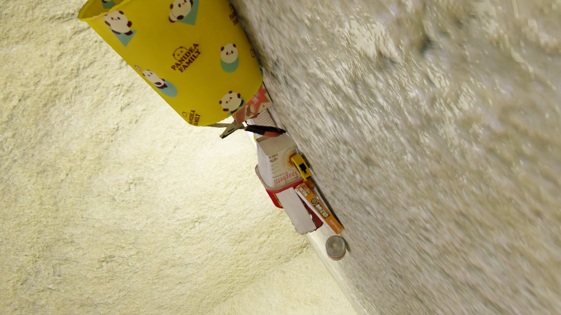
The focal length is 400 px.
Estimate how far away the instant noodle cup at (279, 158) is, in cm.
100.3
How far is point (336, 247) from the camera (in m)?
1.128
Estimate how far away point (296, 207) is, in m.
1.111
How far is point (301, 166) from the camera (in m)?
0.921
